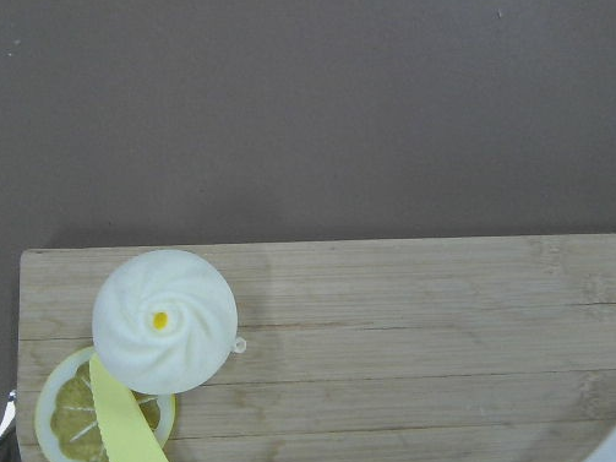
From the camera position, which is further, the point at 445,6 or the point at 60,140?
the point at 445,6

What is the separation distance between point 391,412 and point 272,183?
0.123 m

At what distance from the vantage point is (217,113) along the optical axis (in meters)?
0.288

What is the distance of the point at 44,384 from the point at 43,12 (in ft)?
0.603

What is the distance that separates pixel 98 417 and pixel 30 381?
0.117 ft

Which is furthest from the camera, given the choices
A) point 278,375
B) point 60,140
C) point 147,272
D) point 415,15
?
point 415,15

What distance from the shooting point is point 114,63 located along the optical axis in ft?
0.944

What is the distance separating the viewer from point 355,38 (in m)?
0.299

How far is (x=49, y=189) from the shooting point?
27.6cm

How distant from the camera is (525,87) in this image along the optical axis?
302 mm

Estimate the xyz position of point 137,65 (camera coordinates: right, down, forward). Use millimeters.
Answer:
(-86, -84, 288)

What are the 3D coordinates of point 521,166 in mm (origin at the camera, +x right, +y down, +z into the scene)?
(111, -34, 296)

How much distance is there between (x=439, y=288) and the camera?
269 millimetres

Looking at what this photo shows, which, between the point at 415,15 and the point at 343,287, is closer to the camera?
the point at 343,287

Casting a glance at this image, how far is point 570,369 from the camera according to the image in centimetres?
26.8

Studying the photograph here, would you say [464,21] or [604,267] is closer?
[604,267]

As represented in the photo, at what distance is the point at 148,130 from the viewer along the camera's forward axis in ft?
0.932

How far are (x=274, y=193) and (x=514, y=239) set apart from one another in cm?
11.9

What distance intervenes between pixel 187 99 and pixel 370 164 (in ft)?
0.322

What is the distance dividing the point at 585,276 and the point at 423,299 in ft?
0.266

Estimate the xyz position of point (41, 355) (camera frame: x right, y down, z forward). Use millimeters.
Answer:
(-118, 55, 251)

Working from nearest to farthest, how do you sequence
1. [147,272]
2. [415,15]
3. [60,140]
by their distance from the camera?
[147,272]
[60,140]
[415,15]

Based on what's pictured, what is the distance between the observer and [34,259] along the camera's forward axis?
0.256 metres
